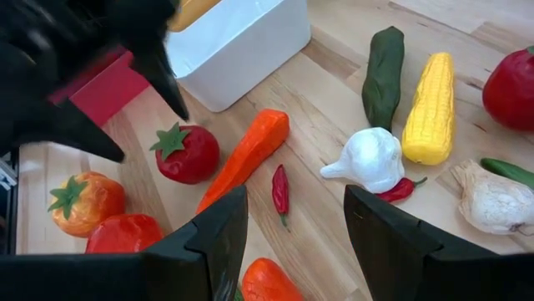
What distance along the pointing axis separates the jaws from the garlic bulb at (368, 164)? Roughly 10.0 centimetres
How far laterally do the gripper fingers have to travel to be aligned with the garlic bulb at (368, 164)? 6.6 centimetres right
I need the approach-axis distance from the fingertips to the corn cob. Roughly 12.3 centimetres
Say which of the small red chili at (399, 192) and the carrot at (268, 132) is closer to the gripper's fingertips. The small red chili
